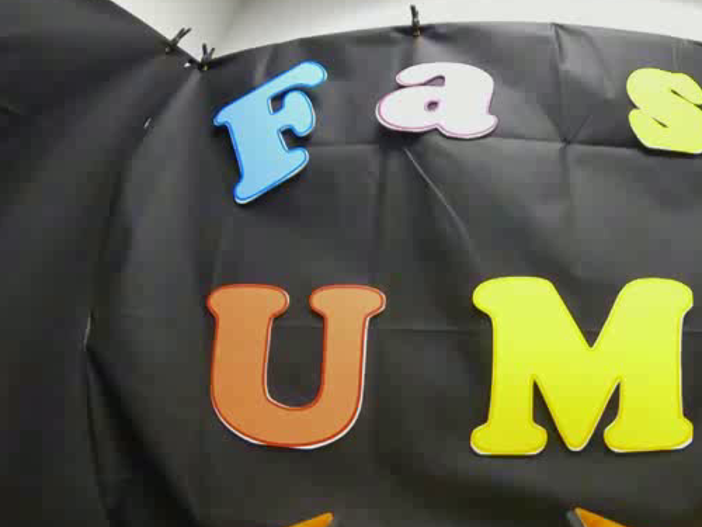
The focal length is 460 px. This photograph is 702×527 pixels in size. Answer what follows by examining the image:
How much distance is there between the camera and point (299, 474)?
607 mm

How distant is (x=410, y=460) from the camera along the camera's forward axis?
57.5 cm

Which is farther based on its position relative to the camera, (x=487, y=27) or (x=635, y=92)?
(x=487, y=27)

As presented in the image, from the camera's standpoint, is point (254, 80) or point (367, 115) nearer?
point (367, 115)

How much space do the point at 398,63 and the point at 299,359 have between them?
71.4 cm

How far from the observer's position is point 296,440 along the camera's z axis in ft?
2.06

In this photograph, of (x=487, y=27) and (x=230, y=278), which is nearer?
(x=230, y=278)

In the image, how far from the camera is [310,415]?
2.099ft

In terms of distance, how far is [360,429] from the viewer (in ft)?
2.01

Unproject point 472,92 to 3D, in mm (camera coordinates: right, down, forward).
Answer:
(216, -396, 818)

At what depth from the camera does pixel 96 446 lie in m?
0.65

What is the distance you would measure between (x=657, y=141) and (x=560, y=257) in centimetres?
36.9

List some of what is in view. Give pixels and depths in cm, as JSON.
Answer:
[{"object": "black cloth backdrop", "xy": [440, 231], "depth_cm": 71.2}]

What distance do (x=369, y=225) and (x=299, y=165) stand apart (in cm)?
21.5

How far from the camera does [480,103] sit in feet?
2.63

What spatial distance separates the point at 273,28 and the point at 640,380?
128.9 cm

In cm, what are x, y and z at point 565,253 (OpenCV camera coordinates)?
(32.5, -2.5, 63.6)

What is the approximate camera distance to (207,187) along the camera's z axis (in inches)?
34.78
